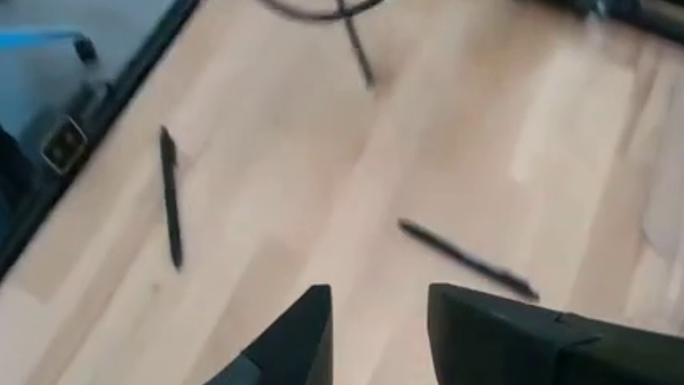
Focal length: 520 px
Does a push to the left in the image carry the dark pencil near x=498, y=275 toward or away from the slim black pen near x=167, y=148?
toward

For someone being photographed and looking back at this camera, is the dark pencil near x=498, y=275 on their left or right?
left

